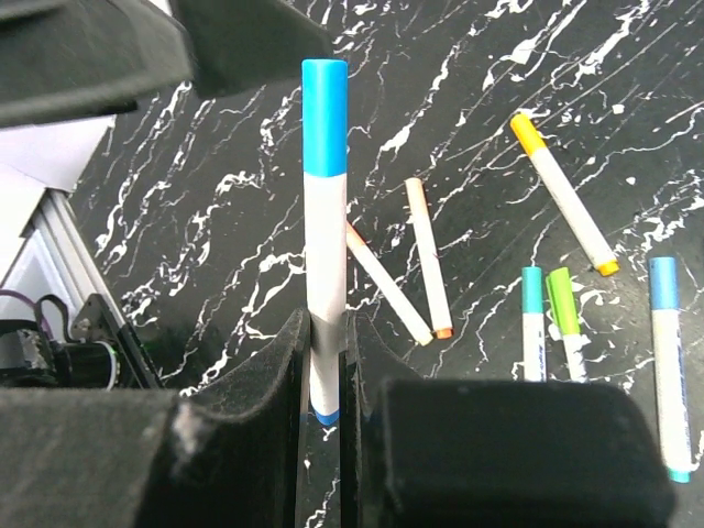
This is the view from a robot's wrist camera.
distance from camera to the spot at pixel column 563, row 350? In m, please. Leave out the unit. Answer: 0.273
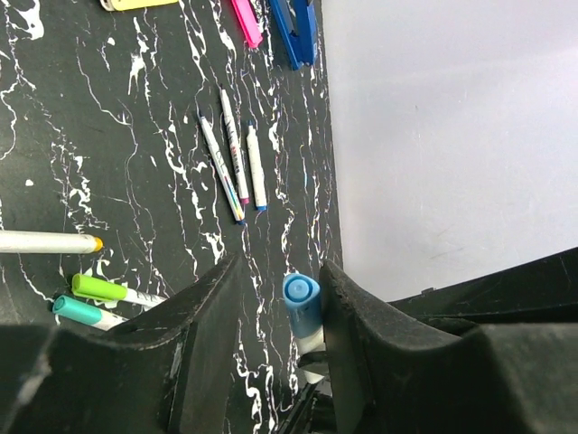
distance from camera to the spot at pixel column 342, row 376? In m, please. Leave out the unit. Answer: 0.085
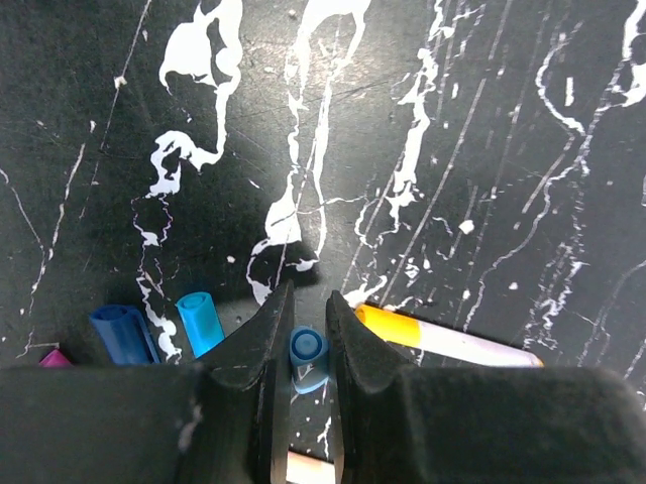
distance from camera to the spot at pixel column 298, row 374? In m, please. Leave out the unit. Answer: 0.118
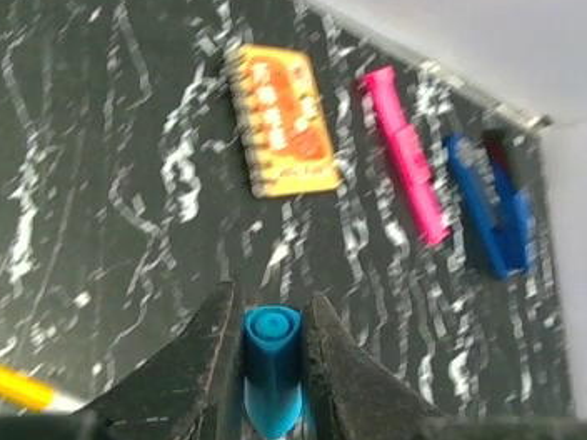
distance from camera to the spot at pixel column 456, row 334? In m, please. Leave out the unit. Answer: 0.581
